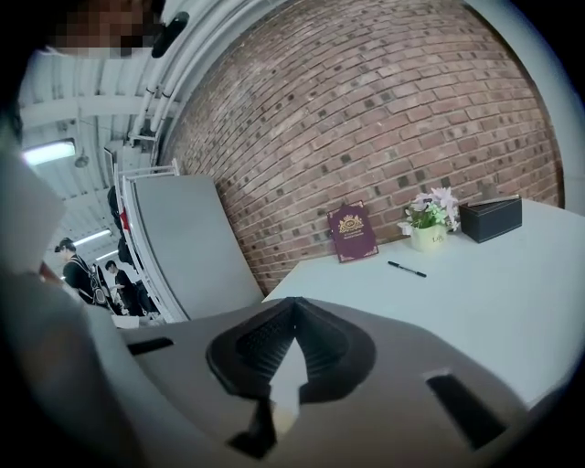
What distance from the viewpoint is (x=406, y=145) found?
404 millimetres

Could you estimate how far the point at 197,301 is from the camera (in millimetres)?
565

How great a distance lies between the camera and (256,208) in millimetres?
816

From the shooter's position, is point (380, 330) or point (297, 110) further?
point (297, 110)

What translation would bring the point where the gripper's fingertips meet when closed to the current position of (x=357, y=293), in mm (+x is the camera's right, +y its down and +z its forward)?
(176, 128, 235)

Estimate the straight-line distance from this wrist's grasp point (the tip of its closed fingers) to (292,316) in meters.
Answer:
0.019

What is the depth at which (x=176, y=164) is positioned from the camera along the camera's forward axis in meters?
1.039

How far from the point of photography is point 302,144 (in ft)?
1.929

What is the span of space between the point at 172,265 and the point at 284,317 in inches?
28.68

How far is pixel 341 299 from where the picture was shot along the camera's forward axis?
0.351 meters

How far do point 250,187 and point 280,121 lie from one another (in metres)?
0.406

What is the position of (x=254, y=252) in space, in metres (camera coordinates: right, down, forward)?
(-0.293, 0.172, 0.939)

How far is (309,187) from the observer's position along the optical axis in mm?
636

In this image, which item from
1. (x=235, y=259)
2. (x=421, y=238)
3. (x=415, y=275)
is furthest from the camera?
(x=235, y=259)

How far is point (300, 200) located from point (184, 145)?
4.535ft

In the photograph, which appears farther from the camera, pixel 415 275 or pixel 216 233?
pixel 216 233

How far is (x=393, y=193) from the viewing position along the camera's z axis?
1.580ft

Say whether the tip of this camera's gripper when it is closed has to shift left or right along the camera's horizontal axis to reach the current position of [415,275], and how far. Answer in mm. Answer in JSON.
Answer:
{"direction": "right", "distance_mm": 322}

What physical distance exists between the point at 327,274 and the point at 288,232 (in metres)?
0.338

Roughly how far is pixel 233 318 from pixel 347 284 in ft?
1.339

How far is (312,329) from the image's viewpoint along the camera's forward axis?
0.079 metres

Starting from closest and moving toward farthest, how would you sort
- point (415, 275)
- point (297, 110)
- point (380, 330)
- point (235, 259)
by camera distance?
1. point (380, 330)
2. point (415, 275)
3. point (297, 110)
4. point (235, 259)

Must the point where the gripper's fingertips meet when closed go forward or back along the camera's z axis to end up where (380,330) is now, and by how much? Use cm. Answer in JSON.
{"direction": "back", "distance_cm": 5.3}

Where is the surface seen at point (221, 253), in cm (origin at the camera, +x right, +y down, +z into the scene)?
(-45.0, 15.3, 76.7)

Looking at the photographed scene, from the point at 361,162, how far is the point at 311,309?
1.932 ft

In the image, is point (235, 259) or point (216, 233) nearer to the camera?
point (216, 233)

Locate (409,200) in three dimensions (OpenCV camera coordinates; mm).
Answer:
(453, -111, 460)
